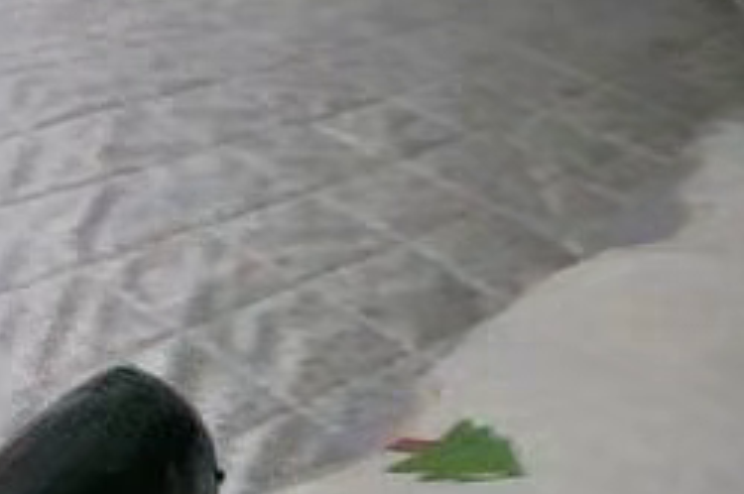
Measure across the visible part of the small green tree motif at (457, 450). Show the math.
Real size ≈ 4.7 cm
Edge pixels: (394, 450), (513, 450)
Size in the image = 513 − 394 = 119 px
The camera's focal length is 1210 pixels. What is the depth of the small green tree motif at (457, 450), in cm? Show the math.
Depth = focal length × real size ÷ size in the image = 1210 × 4.7 ÷ 119 = 47.8 cm
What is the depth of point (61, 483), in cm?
7.9
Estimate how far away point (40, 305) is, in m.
0.715
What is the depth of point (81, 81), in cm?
96.1
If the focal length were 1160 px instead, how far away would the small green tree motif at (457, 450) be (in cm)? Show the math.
Depth = focal length × real size ÷ size in the image = 1160 × 4.7 ÷ 119 = 45.8 cm
